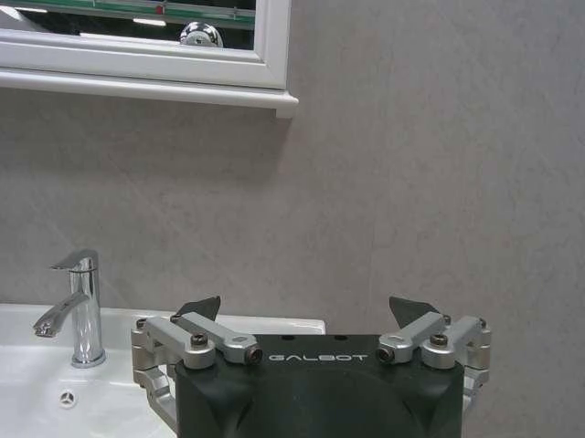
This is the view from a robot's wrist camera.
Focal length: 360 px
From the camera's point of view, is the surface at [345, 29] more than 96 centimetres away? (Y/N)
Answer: N
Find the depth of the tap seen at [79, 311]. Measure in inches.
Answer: ~21.9 inches
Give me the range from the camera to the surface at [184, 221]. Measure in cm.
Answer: ~63.0 centimetres
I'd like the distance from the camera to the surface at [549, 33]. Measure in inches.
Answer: ~24.1 inches
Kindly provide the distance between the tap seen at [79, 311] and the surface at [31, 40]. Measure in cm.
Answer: ~39.6 centimetres
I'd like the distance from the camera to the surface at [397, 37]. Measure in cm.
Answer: ~60.1 centimetres
